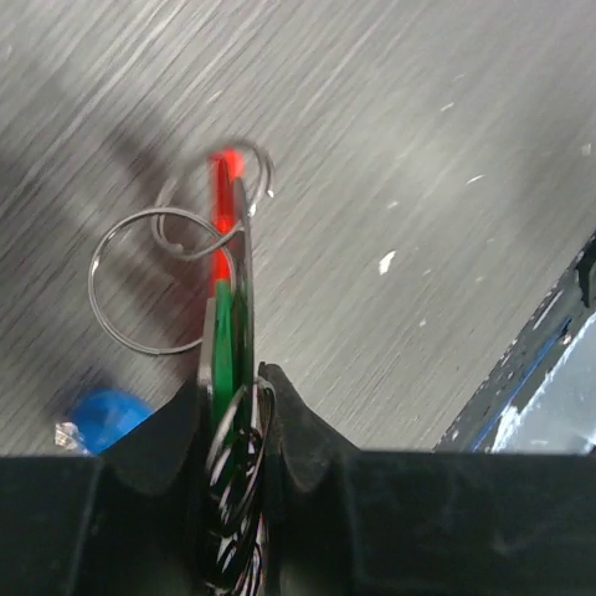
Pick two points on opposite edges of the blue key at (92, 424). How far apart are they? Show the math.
Actual span ≈ 2.6 cm
Opposite edges: (64, 446), (132, 395)
Span in pixels = √((132 − 64)² + (446 − 395)²) = 85 px
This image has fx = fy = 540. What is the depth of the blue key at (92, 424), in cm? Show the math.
Distance = focal length × actual span ÷ span in pixels = 540 × 2.6 ÷ 85 = 16.5 cm
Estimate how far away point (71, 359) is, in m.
0.154
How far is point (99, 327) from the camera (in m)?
0.156
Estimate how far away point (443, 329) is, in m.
0.301
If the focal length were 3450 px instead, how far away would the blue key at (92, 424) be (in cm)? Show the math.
Distance = focal length × actual span ÷ span in pixels = 3450 × 2.6 ÷ 85 = 105.5 cm
